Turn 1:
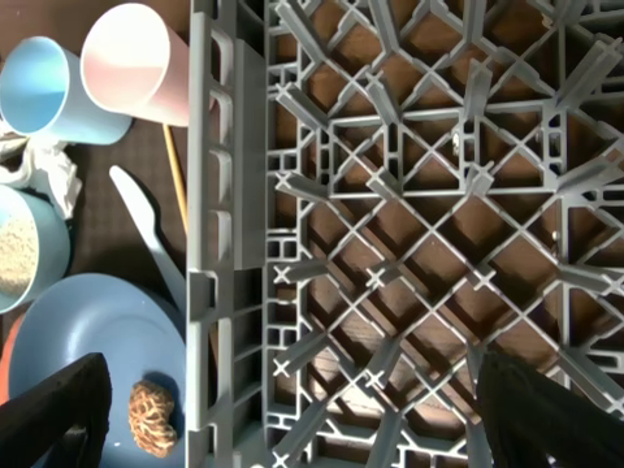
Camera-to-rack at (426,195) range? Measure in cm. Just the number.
29.7
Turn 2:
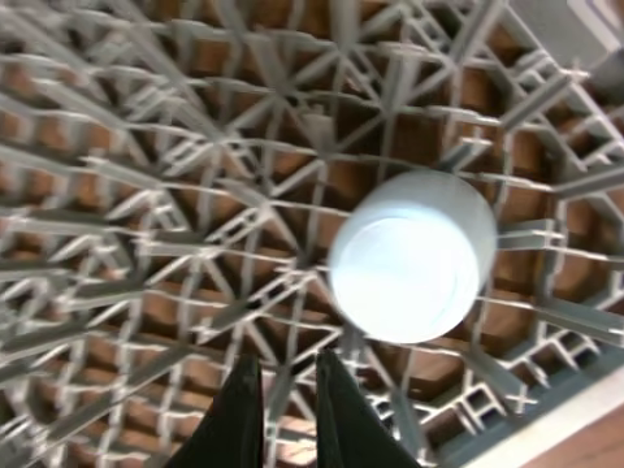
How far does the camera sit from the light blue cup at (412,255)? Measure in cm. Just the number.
16.0
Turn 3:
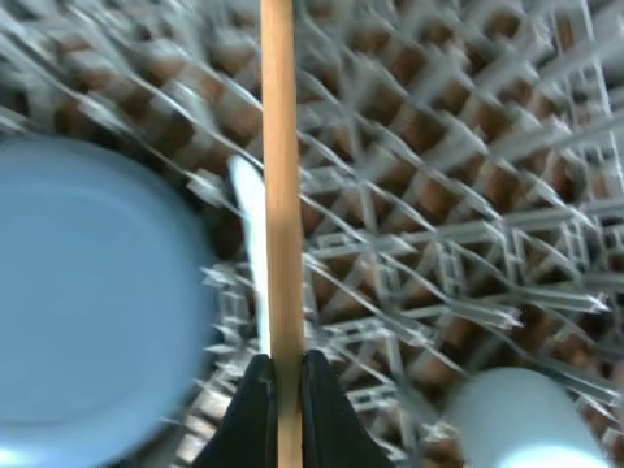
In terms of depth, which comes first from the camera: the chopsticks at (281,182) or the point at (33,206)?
chopsticks at (281,182)
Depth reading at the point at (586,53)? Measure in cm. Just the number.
33.5
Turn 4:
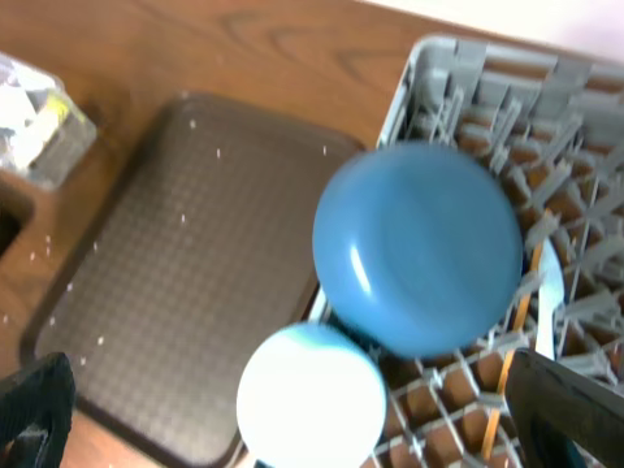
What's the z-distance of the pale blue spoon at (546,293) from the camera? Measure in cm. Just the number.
41.0
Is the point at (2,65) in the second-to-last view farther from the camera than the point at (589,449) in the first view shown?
Yes.
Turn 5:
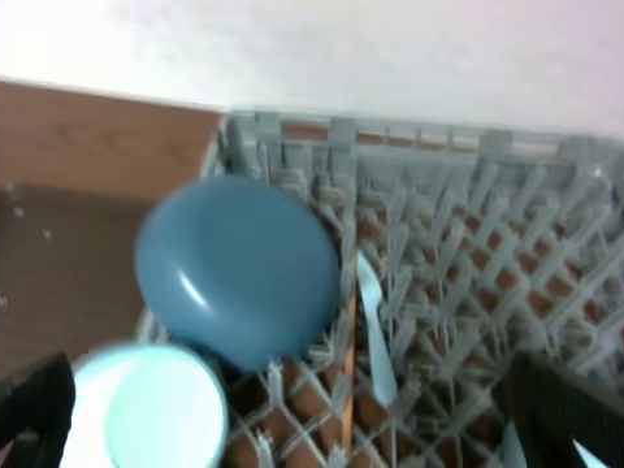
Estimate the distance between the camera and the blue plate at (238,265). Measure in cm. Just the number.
35.9
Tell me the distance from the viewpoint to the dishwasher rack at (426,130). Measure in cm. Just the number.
52.1
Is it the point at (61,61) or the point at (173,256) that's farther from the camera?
point at (61,61)
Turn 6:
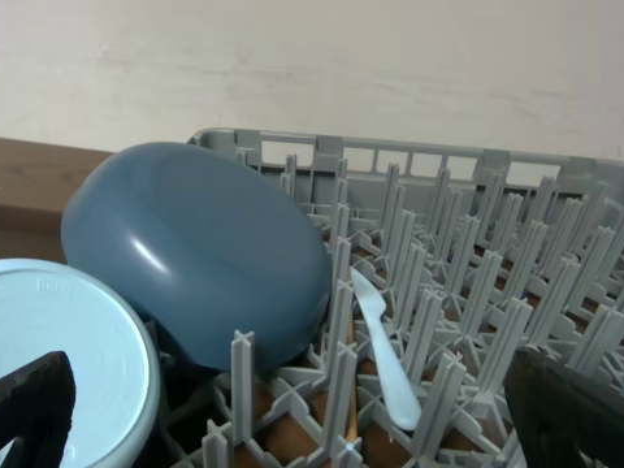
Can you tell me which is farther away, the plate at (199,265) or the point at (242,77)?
point at (242,77)
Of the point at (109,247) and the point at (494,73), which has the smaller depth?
point at (109,247)
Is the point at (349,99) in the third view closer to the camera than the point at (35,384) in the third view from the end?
No.
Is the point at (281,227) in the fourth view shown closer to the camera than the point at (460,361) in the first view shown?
No.
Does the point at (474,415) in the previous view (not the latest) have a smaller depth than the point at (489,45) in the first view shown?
No.
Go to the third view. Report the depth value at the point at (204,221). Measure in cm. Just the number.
31.2
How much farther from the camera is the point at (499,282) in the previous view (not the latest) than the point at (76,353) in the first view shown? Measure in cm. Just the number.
9.8
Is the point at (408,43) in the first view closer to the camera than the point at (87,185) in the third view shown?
No.
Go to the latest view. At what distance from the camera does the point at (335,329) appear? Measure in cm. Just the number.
28.5
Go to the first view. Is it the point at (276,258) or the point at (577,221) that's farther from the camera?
point at (276,258)
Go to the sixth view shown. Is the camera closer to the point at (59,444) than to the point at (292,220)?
Yes.
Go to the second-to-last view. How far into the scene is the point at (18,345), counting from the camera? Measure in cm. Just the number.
41.7
